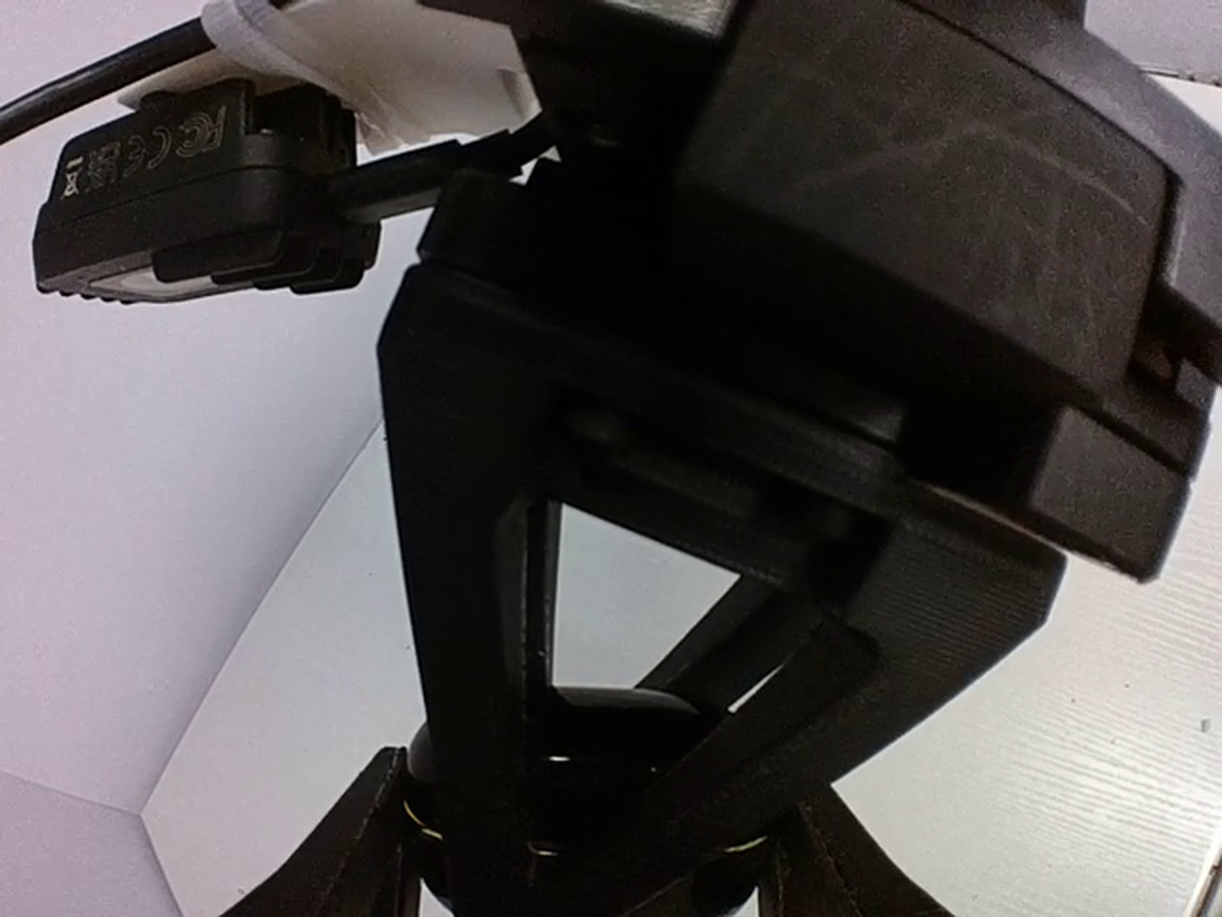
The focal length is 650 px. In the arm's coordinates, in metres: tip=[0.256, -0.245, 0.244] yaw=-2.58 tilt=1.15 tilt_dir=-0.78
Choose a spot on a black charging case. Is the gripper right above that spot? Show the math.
Black charging case: at (631, 738)
Where the gripper would land: (591, 782)
Offset right in the picture ~ 0.013 m
Offset up in the picture ~ 0.004 m
Picture right, in the arm's axes = (cos(yaw), sin(yaw)) = (cos(-2.58), sin(-2.58)) = (-0.846, -0.533)
Picture up, in the arm's axes = (-sin(yaw), cos(yaw)) = (0.533, -0.846)
Move = offset right * picture right + offset up * picture up = 0.013 * (-0.846, -0.533) + 0.004 * (0.533, -0.846) = (-0.009, -0.010) m
Goal = tip + move = (0.256, -0.245) + (-0.009, -0.010) = (0.247, -0.255) m
Distance to move = sqrt((-0.009)**2 + (-0.010)**2) = 0.013 m
Lined up (within 0.02 m)? 0.013 < 0.02, so yes
